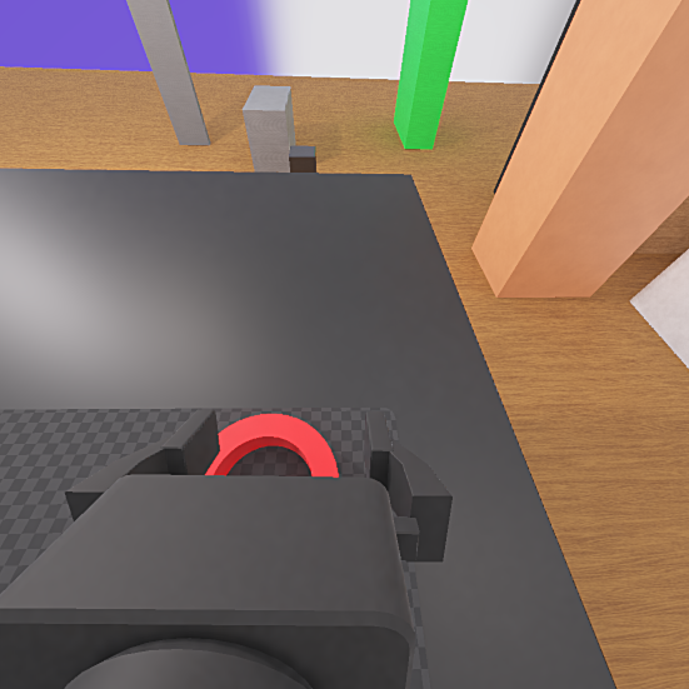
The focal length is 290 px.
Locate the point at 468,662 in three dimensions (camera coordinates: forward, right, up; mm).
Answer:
(180, 77, -198)

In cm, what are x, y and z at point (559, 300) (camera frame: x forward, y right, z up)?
(125.1, 93.3, 19.1)

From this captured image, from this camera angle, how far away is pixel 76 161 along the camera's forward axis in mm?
1895

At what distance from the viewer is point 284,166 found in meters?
1.86

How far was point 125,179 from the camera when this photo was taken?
1.758ft

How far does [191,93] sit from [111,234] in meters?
2.15

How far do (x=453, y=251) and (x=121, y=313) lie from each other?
4.669 ft

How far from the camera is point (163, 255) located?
40.8cm

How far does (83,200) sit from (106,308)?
288 millimetres

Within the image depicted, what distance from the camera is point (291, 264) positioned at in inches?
15.94

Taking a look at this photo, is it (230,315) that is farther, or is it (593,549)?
(593,549)

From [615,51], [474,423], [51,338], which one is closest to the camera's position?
[474,423]

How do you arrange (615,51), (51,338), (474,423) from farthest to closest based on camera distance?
(615,51) > (51,338) > (474,423)

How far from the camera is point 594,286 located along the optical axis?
121.7 centimetres

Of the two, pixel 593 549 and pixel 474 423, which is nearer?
pixel 474 423

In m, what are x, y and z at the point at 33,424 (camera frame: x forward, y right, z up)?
(0.260, -0.278, -0.071)

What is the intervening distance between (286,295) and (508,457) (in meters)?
0.29

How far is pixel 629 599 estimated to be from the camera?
2.176 feet

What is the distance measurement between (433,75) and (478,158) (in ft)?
2.00

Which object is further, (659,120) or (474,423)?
(659,120)

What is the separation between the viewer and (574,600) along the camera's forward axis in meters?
0.20

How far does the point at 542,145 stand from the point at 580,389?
0.83 metres

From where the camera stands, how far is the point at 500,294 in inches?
48.39
